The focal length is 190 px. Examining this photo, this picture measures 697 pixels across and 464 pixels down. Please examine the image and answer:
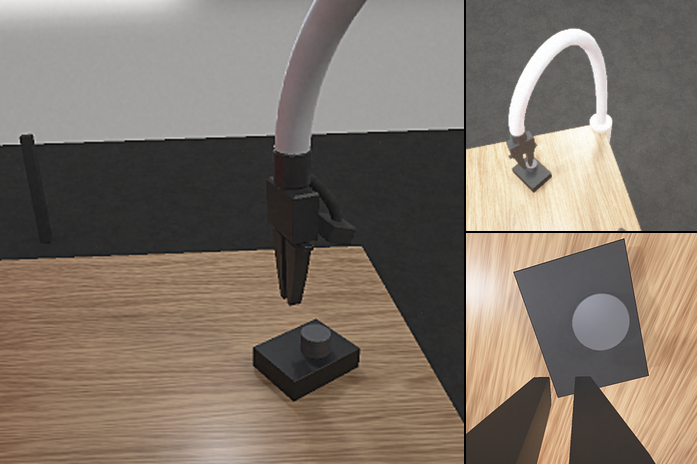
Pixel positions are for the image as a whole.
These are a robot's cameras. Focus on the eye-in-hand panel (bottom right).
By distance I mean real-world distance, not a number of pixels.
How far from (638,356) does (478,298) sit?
0.530 feet

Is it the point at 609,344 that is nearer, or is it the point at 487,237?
the point at 609,344

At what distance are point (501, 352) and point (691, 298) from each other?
0.20m

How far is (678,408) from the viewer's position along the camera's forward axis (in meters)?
0.22

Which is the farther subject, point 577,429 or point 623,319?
point 623,319

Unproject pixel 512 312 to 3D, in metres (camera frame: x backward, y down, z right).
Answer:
(-0.185, -0.036, -0.068)

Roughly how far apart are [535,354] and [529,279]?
8.1cm

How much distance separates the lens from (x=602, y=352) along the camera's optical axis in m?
0.16

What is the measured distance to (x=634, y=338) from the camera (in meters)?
0.16

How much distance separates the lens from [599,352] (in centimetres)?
16.4

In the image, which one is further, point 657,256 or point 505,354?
point 505,354

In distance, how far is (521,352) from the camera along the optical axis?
19.8 centimetres

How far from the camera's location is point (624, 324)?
0.422 feet

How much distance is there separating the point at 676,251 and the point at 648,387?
0.14 m

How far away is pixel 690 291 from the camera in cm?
18.1

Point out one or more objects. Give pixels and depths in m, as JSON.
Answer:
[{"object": "cylinder", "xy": [600, 321], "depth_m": 0.128}, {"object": "box", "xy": [558, 303], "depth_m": 0.151}]

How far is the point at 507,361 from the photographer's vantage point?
20.1 centimetres

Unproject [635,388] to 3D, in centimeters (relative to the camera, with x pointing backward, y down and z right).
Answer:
(-21.2, 4.6, 6.2)
